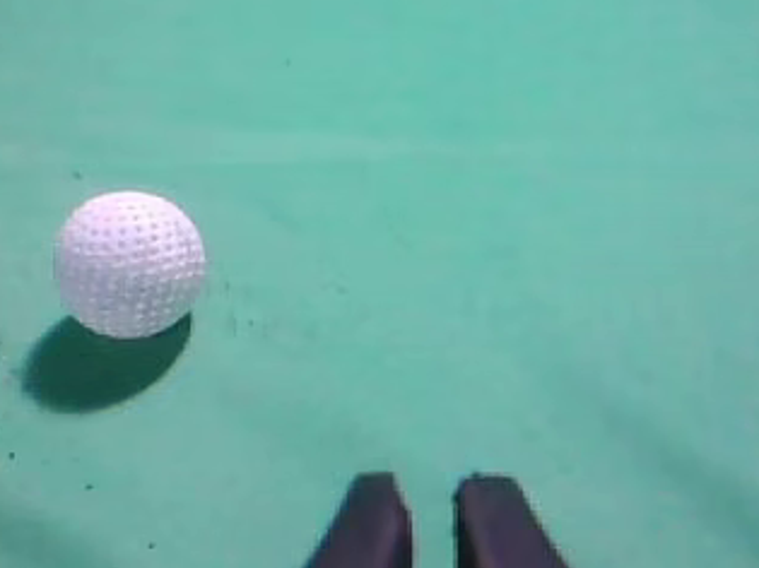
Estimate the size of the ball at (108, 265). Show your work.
Real span: about 3.9 cm
Opposite edges: (54, 265), (206, 265)
Span in pixels = 206 - 54 = 152 px
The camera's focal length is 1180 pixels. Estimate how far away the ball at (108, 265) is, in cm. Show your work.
Depth = focal length * real span / span in pixels = 1180 * 3.9 / 152 = 30.3 cm
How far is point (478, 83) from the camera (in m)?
0.418
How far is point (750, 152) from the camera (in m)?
0.377
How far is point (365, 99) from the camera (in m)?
0.414
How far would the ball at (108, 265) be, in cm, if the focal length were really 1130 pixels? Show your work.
Depth = focal length * real span / span in pixels = 1130 * 3.9 / 152 = 29.0 cm
